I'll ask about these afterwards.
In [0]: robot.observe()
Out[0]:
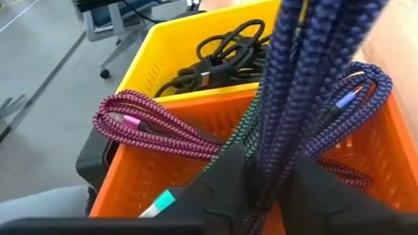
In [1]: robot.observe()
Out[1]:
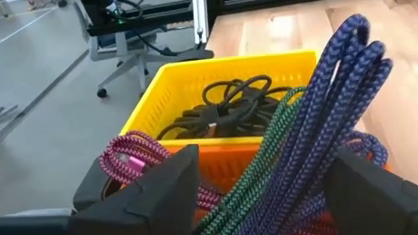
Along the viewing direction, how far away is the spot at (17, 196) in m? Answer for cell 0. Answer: 1.64
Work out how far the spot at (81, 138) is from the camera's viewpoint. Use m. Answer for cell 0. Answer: 1.80
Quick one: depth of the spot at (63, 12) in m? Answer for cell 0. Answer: 3.73
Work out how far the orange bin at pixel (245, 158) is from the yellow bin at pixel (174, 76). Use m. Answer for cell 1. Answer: 0.14
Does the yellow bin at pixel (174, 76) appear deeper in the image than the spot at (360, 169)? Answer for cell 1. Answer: Yes
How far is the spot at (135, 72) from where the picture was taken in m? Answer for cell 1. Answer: 2.42
